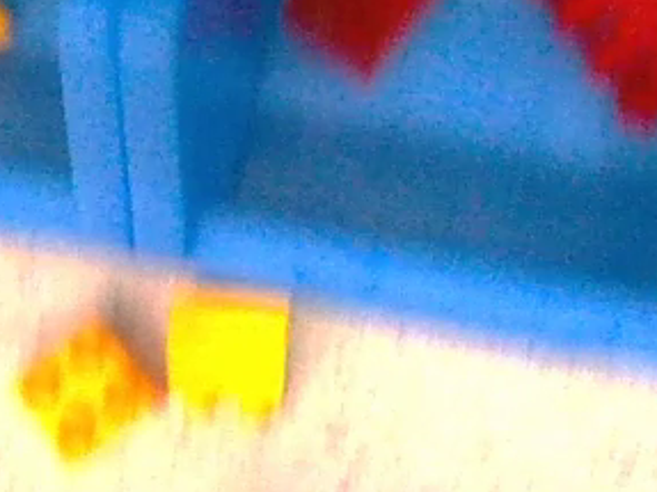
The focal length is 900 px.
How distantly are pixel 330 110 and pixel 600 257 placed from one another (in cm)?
9.0

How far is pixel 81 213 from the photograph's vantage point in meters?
0.201

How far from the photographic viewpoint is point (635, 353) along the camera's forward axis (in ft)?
0.685

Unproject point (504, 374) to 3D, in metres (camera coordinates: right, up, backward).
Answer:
(0.051, -0.037, -0.265)

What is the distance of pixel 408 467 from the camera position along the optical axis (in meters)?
0.261

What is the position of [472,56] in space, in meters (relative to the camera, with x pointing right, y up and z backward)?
(0.043, 0.057, -0.272)

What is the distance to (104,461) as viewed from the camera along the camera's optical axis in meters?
0.261

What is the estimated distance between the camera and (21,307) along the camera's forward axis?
266mm

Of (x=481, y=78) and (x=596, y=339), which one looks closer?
(x=596, y=339)

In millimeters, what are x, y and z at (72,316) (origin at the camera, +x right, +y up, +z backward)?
(-77, -21, -266)

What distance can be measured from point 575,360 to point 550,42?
95 mm

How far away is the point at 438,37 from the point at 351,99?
32 millimetres

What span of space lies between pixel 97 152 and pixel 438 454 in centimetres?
13.7

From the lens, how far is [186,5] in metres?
0.164

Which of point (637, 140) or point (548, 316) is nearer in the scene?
point (548, 316)

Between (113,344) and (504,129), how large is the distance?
13.0 centimetres

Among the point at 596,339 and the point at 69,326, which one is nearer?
the point at 596,339

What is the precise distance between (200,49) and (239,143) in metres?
0.070

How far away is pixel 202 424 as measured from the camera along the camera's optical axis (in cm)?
26.2

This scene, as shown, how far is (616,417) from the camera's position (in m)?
0.264

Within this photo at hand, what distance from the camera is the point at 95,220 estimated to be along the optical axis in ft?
0.665
